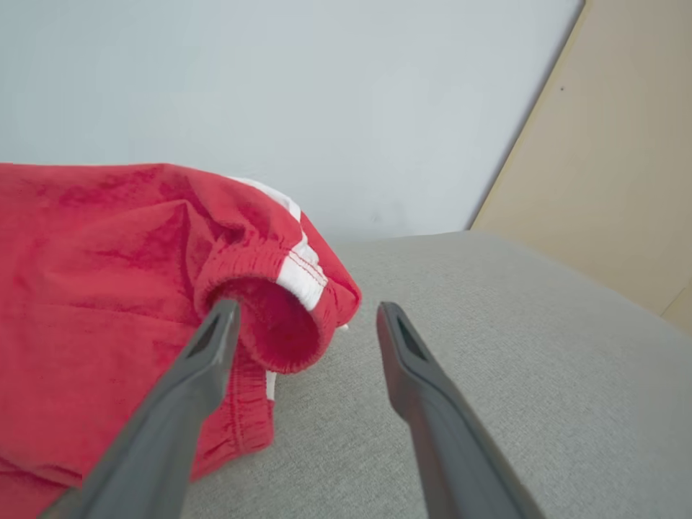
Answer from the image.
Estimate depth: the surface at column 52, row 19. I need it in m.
Around 0.356 meters.
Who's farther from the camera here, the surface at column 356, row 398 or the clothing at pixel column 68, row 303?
The surface at column 356, row 398.
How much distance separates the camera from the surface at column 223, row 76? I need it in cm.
Around 50.4 centimeters.
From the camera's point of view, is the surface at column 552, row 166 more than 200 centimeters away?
No.
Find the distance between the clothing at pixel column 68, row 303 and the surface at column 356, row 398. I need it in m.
Around 0.181 meters.
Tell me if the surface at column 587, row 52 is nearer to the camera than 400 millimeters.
No.
